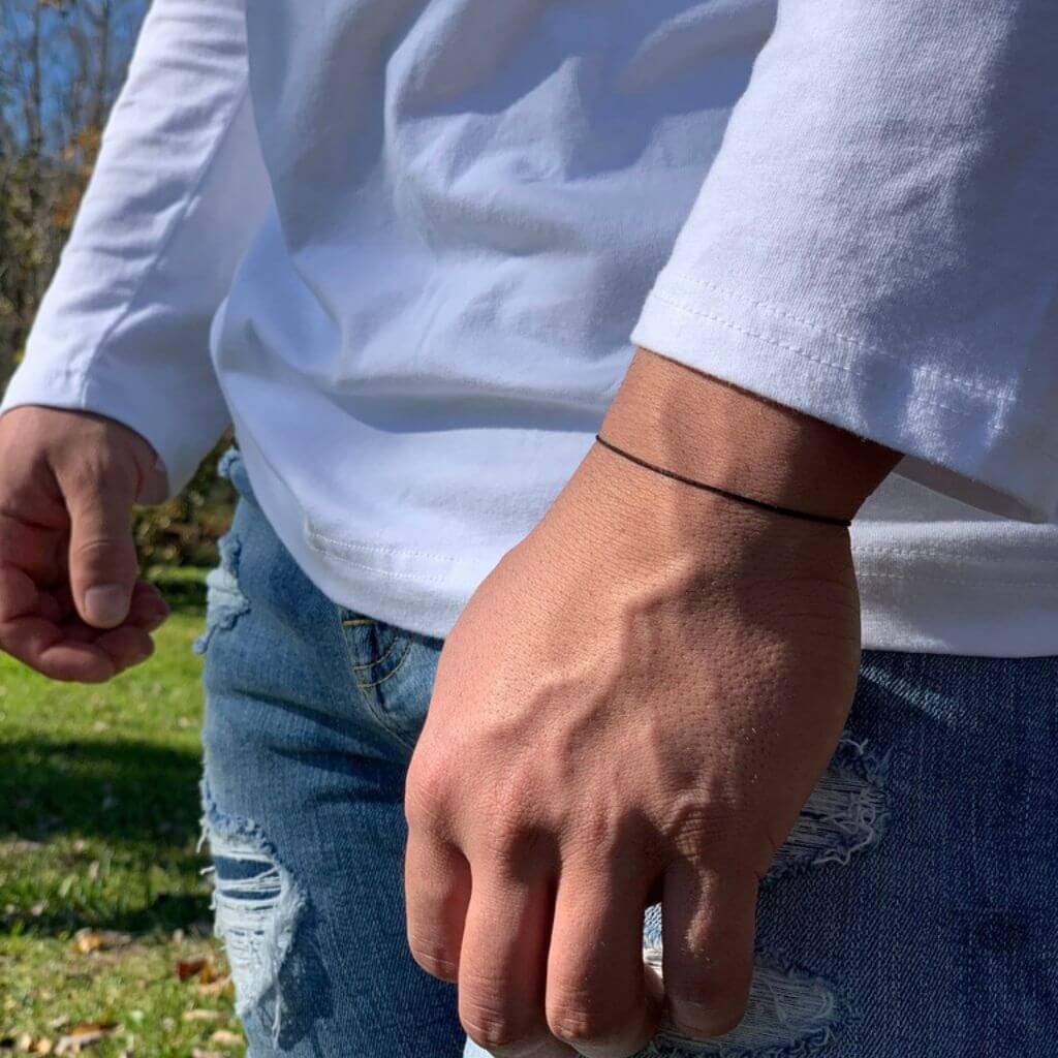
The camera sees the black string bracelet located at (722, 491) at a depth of 45 cm.
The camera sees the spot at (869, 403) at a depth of 44 cm.
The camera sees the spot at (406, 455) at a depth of 58 cm.
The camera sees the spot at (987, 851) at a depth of 48 cm.
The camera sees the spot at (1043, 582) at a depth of 49 cm.
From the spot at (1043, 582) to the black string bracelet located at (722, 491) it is 9 cm.
